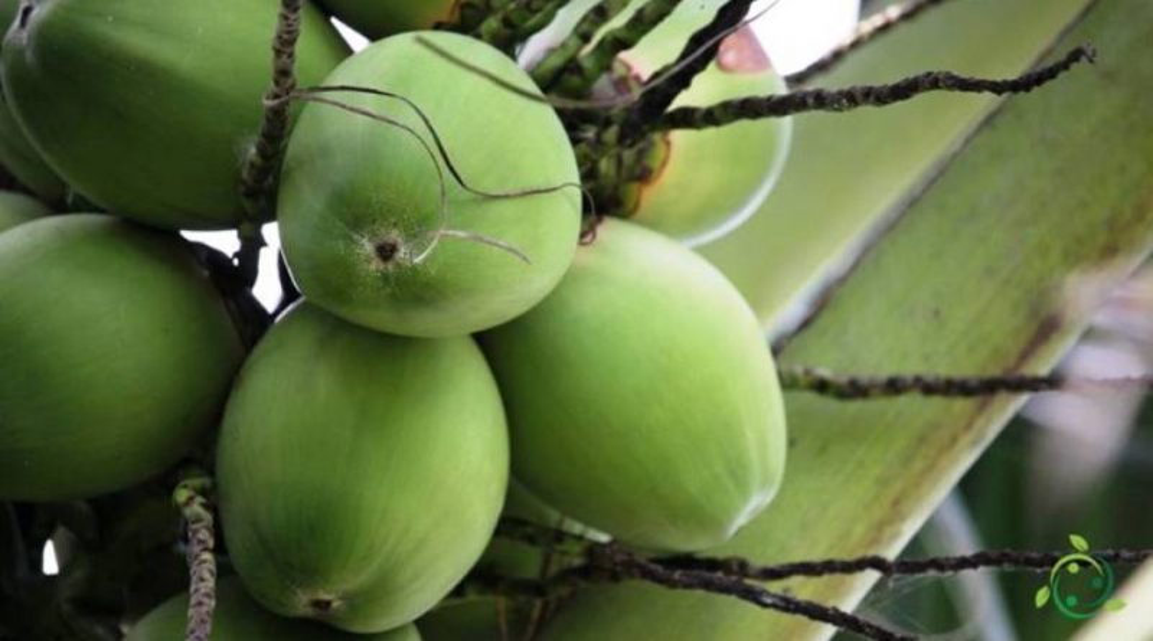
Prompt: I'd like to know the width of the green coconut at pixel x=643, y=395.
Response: 0.6 feet

